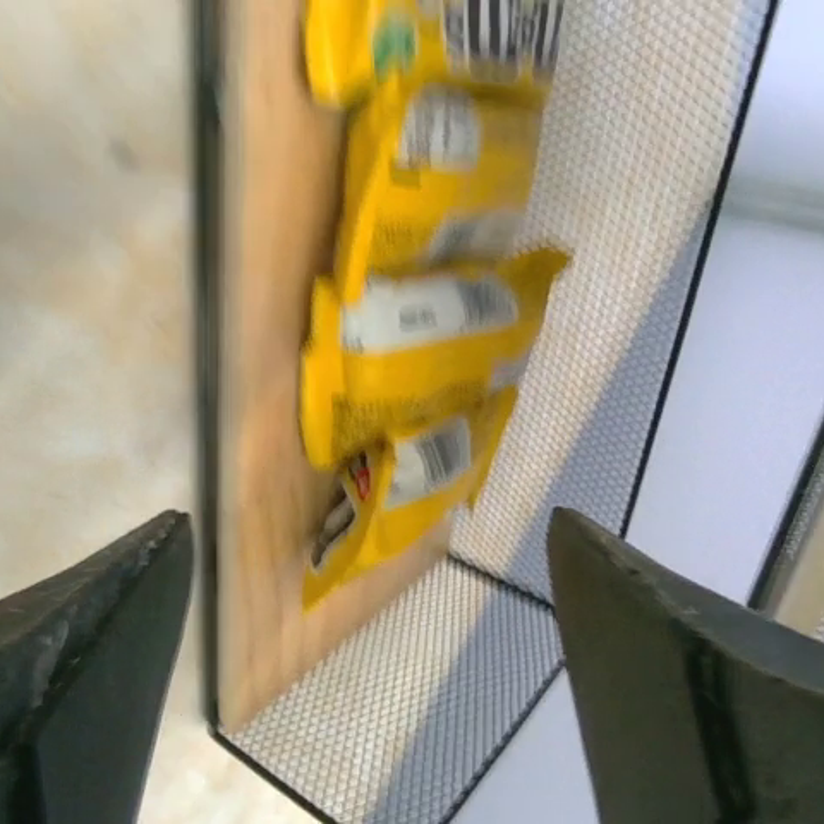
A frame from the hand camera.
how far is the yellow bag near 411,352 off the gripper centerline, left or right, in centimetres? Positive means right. +1.2
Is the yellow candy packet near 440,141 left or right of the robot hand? right
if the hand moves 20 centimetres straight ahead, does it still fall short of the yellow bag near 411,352 nope
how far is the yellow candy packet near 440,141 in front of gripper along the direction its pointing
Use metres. 0.113
